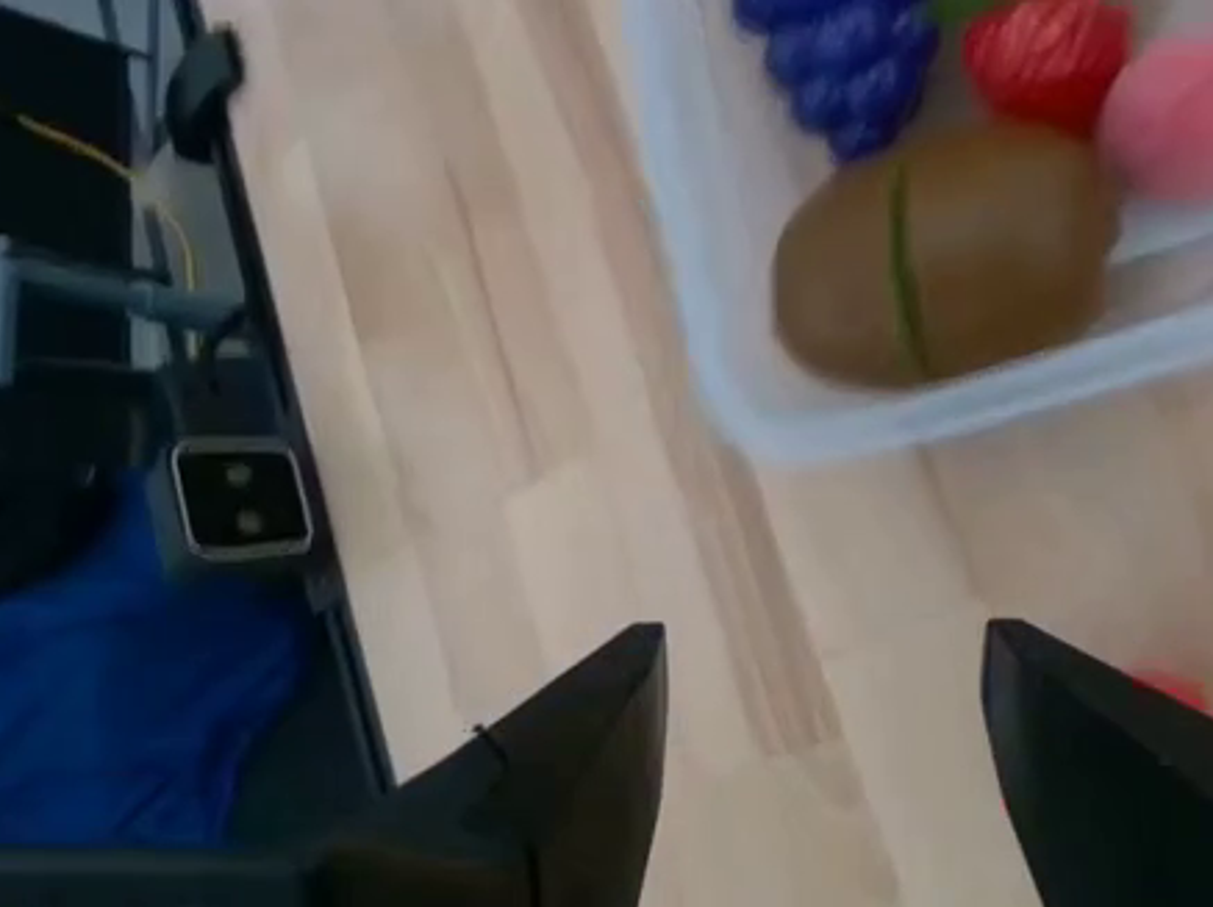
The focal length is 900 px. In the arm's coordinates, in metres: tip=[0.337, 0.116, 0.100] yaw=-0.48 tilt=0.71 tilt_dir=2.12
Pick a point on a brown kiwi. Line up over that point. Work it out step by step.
Brown kiwi: at (939, 251)
Spot straight below the gripper: (1071, 585)
Gap right in the picture ≈ -0.010 m
Gap up in the picture ≈ 0.063 m
Picture right, in the arm's axes = (cos(yaw), sin(yaw)) = (cos(-0.48), sin(-0.48)) = (0.887, -0.462)
Picture up, in the arm's axes = (-sin(yaw), cos(yaw)) = (0.462, 0.887)
Move = gap right × picture right + gap up × picture up = -0.010 × (0.887, -0.462) + 0.063 × (0.462, 0.887) = (0.020, 0.061) m
New position = tip + move = (0.337, 0.116) + (0.020, 0.061) = (0.357, 0.177) m
Length of the move = √(0.020² + 0.061²) = 0.064 m
Lined up before moving (within 0.02 m)? 0.064 ≥ 0.02, so no
